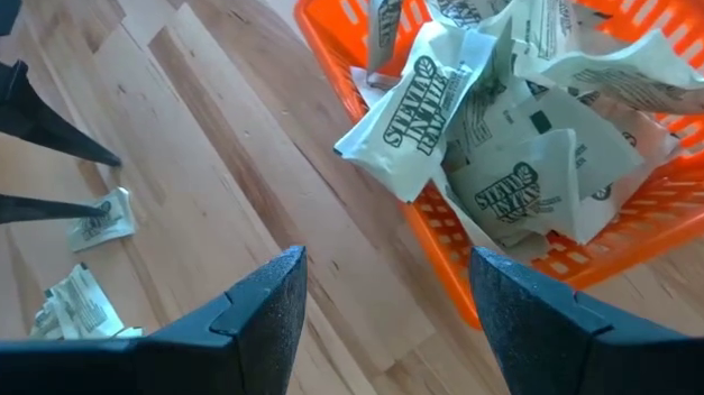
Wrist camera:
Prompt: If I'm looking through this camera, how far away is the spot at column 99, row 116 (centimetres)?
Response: 28.3 centimetres

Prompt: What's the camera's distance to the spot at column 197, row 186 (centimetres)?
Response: 23.8 centimetres

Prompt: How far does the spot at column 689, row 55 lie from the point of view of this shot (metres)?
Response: 0.116 metres

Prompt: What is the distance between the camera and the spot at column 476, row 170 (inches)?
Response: 5.3 inches

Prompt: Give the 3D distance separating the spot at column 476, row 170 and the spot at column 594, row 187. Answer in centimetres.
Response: 3.8 centimetres

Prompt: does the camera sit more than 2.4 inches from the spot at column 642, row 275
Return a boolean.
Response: True

